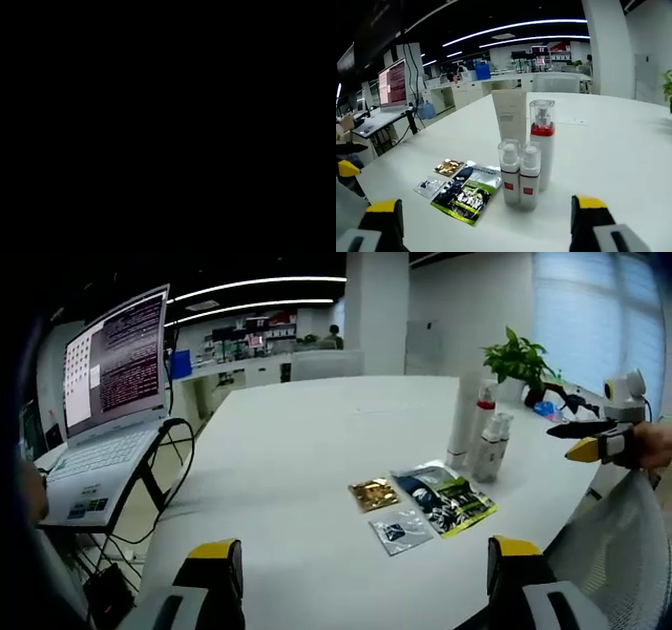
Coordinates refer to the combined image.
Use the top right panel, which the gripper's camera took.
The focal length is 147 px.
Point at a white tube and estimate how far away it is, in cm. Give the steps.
Pixel: (510, 117)
Edges: (497, 116), (526, 116)
Size in the image = 526 - 497 = 29 px
True size ~ 4.9 cm
Depth = focal length * true size / size in the image = 147 * 4.9 / 29 = 24.8 cm
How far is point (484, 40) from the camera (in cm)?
512.1
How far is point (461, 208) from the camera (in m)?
0.245
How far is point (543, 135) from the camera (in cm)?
20.9
